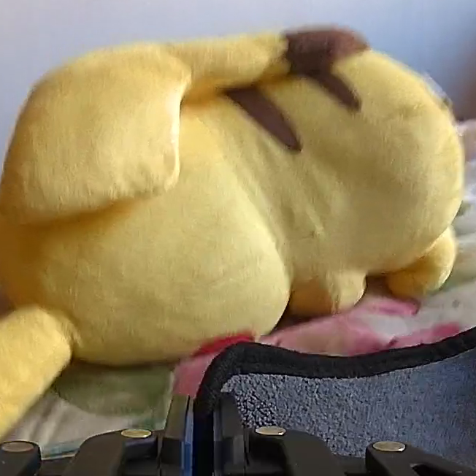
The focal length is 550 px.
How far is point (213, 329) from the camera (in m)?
0.36
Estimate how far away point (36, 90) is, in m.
0.33
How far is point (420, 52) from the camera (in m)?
1.35
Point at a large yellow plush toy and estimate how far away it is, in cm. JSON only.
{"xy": [223, 206], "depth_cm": 35.5}
